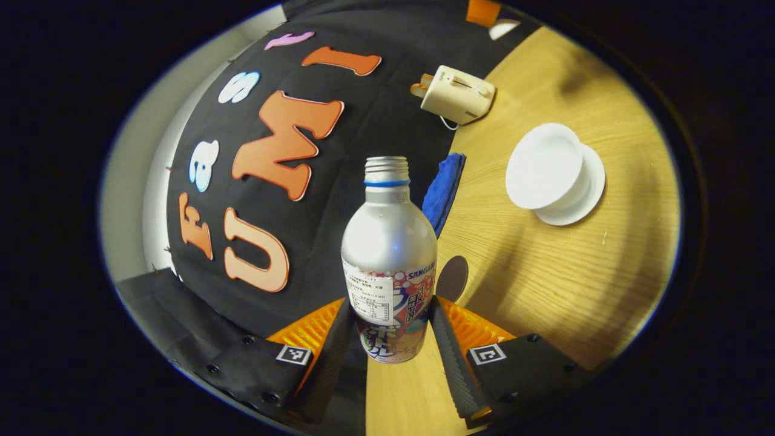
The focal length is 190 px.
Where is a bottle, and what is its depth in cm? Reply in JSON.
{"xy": [389, 240], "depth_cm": 9.3}
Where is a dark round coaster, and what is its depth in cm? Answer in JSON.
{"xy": [453, 276], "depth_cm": 26.6}
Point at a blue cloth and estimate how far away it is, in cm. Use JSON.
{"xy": [442, 189], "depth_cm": 42.4}
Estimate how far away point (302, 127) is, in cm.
48.0
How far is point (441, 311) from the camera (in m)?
0.11
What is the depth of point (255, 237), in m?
0.53
